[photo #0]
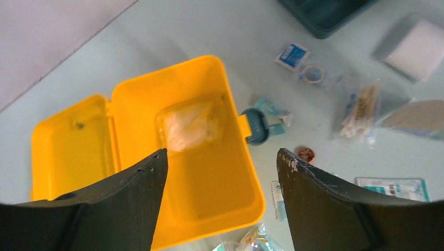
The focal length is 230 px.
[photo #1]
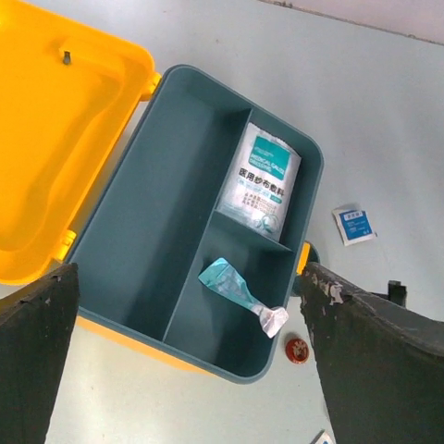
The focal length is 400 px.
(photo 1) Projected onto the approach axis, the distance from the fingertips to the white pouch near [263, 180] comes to 0.163 meters.
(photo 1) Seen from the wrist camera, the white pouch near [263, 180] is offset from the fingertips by 0.062 meters right.
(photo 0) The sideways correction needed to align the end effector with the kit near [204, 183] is 0.030 meters left.
